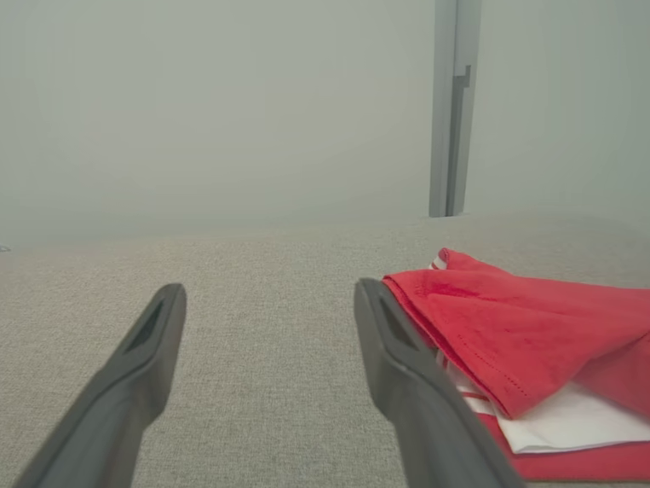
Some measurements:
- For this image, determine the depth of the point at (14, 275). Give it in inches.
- Its depth is about 17.7 inches.
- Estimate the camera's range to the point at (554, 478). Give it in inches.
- Roughly 8.8 inches.
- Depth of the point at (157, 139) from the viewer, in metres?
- The camera is 0.784 metres from the point at (157, 139).
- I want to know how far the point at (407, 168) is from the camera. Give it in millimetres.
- Roughly 814 millimetres.
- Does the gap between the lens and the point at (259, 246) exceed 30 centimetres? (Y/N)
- Y
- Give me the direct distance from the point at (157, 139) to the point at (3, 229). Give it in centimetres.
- Straight line: 45.2 centimetres.
